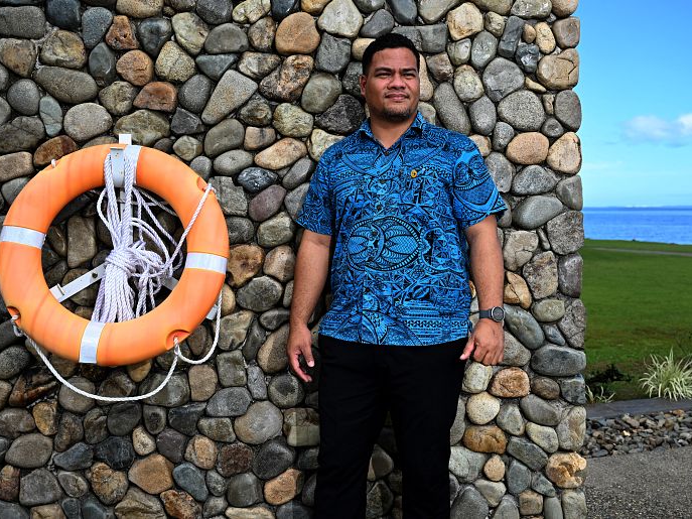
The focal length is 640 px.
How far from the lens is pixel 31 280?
217cm

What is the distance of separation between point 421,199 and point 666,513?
1803mm

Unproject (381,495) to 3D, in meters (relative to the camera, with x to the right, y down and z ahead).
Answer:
(0.13, 0.89, 2.41)

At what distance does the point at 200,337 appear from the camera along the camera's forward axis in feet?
7.66

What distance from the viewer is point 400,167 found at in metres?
2.04

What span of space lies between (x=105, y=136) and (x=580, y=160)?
1.73m

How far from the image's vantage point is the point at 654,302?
6925mm

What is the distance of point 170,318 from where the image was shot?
215 cm

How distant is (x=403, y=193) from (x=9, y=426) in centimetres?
165

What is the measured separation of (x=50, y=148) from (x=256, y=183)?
2.39 feet

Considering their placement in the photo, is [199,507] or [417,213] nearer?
[417,213]

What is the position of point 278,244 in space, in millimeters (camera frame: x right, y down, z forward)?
(-244, -55, 2320)

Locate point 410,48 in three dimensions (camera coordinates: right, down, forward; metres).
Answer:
(0.21, -0.68, 2.06)

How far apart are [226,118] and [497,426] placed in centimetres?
151

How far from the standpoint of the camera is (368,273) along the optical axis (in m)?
2.01

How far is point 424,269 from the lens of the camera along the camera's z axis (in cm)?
199

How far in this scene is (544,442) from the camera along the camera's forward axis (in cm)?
237

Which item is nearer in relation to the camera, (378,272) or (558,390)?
(378,272)

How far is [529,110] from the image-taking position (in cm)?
232

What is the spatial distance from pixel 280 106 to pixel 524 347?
1.26 m
